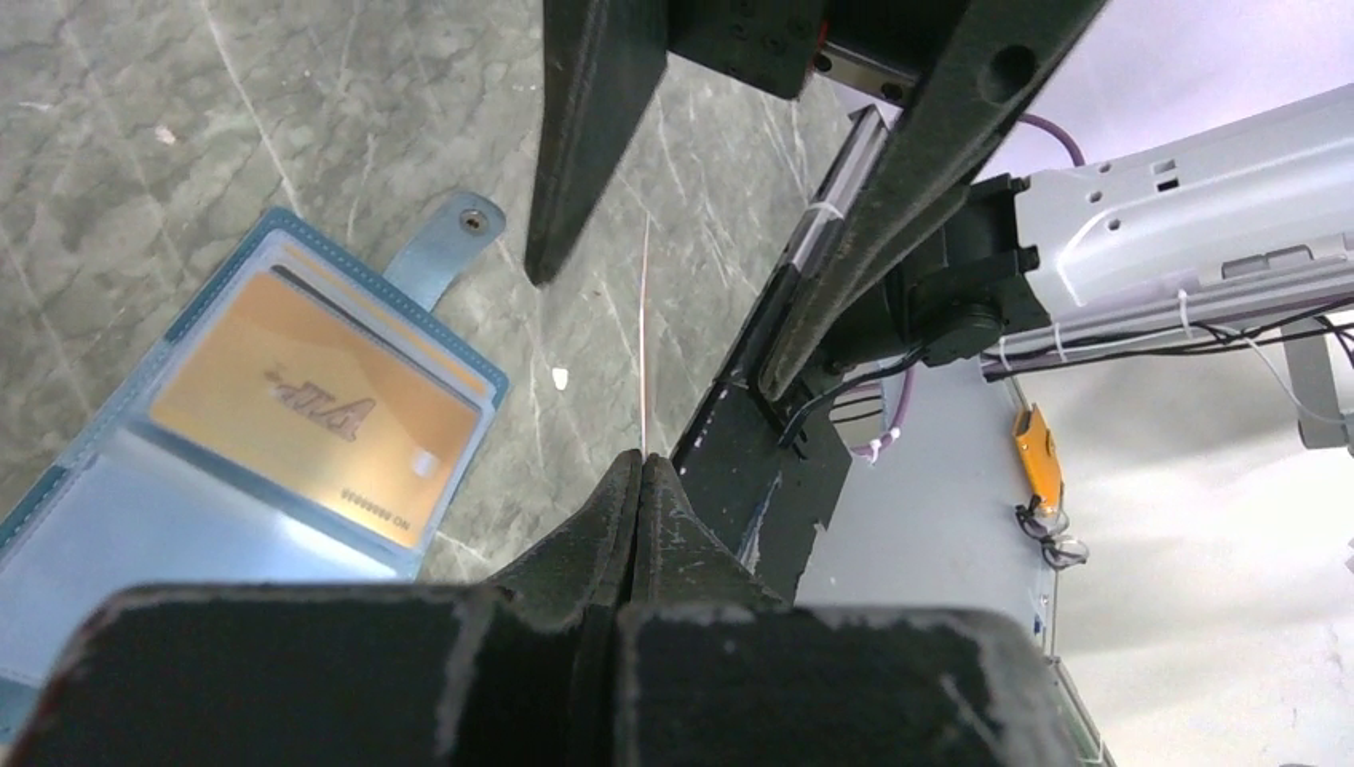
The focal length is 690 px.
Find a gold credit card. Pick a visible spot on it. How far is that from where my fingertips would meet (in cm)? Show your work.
Where the fingertips would meet: at (646, 469), depth ≈ 14.9 cm
Gold credit card: at (289, 395), depth ≈ 20.9 cm
Forward = object depth - fingertip depth = 20.9 - 14.9 = 6.0 cm
Right of the fingertips ≈ -11.2 cm
Down from the fingertips ≈ -1.5 cm
Straight-line distance = √(forward² + right² + down²) = √(6.0² + (-11.2)² + (-1.5)²) = 12.8 cm
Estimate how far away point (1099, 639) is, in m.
1.248
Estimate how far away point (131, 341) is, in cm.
19.3
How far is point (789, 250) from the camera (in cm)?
48.1
